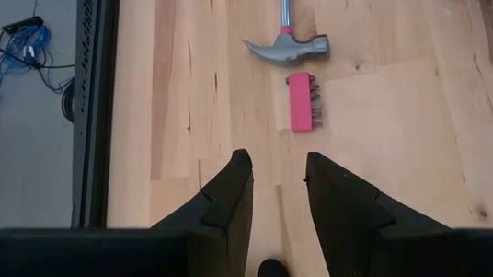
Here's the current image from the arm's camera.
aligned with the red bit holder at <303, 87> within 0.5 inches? no
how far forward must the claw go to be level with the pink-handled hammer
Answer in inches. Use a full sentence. The approach depth from the fingertips to the pink-handled hammer is about 6 inches.
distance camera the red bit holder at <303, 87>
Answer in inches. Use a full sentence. The estimated depth of the red bit holder at <303, 87> from the camera is 10 inches.
